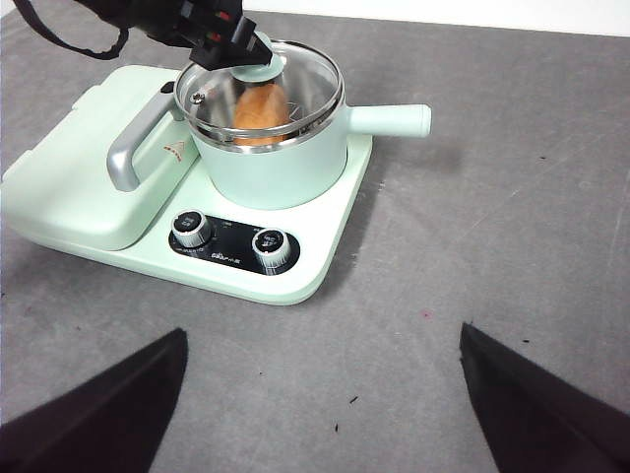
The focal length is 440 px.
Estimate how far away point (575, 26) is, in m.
0.68
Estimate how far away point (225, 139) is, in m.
0.39
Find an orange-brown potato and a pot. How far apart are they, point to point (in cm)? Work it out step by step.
Orange-brown potato: at (261, 105), depth ≈ 41.4 cm
Pot: at (283, 172), depth ≈ 41.0 cm
Offset across the image ≈ 6.6 cm
Depth offset = 41.4 - 41.0 = 0.4 cm
Straight-line distance = sqrt(offset across the image^2 + depth offset^2) = sqrt(6.6^2 + 0.4^2) = 6.6 cm
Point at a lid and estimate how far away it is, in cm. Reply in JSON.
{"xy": [232, 110], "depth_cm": 43.2}
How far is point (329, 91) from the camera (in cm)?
42.6
